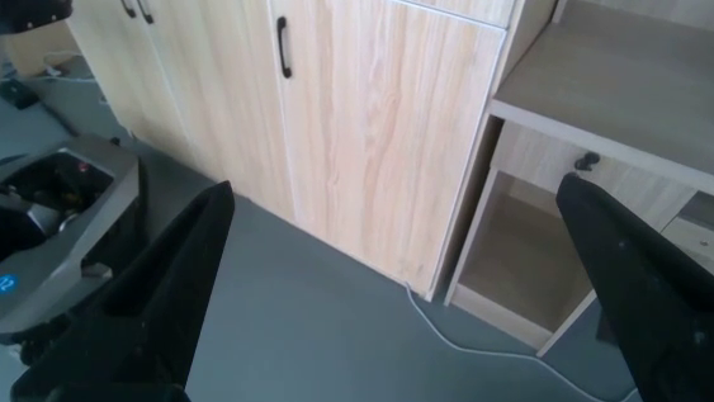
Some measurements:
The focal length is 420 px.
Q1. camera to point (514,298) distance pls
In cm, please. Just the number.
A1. 97.7

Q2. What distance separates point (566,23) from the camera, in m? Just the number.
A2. 0.769

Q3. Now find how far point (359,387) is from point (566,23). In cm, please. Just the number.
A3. 86.5

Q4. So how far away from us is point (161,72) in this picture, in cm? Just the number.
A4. 103.2

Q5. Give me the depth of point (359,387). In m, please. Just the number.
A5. 0.947

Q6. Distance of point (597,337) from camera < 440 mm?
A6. no

